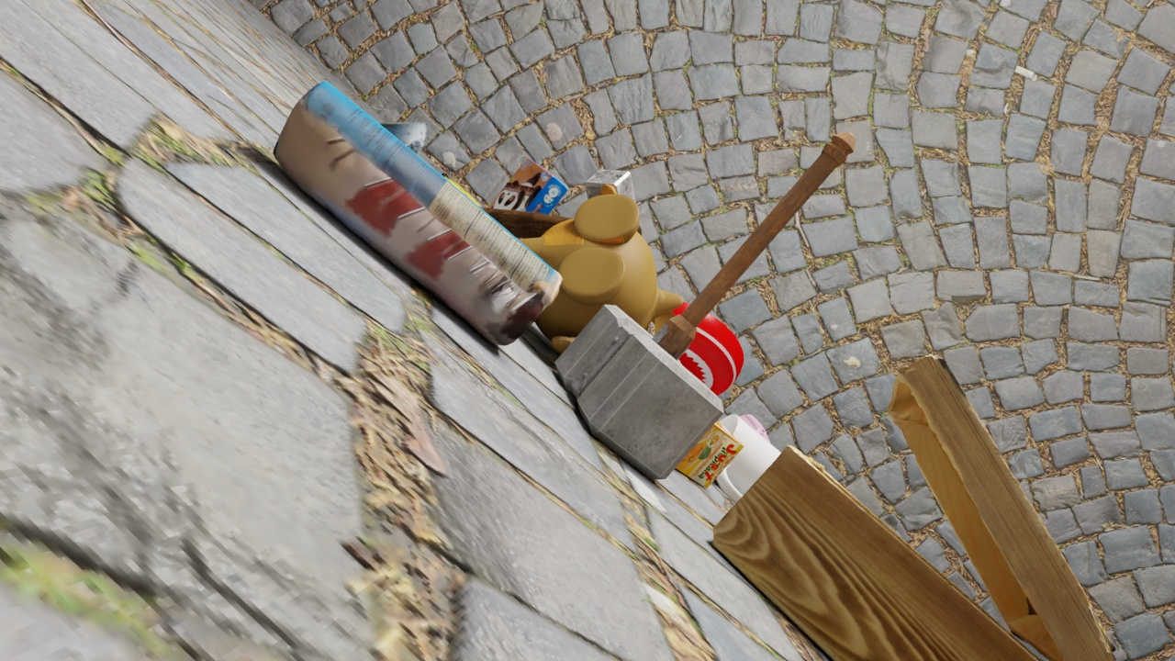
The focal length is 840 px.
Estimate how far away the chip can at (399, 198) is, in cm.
63.7
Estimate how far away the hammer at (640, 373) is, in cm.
70.7
